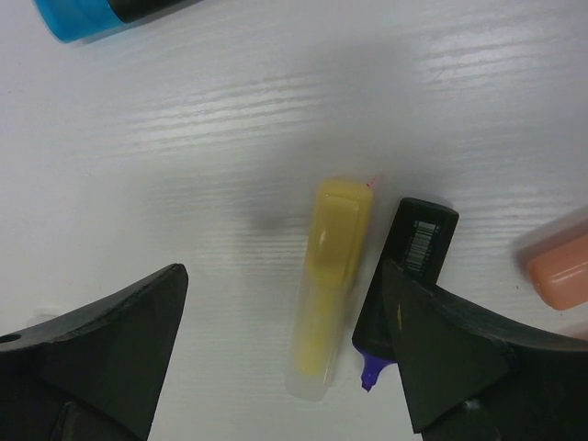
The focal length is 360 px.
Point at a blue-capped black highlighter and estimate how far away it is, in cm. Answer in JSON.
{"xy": [72, 20], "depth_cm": 14.3}
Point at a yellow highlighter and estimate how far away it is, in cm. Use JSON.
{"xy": [344, 201], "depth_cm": 14.4}
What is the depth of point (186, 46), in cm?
15.0
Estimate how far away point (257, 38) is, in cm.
14.3
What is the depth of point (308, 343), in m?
0.177
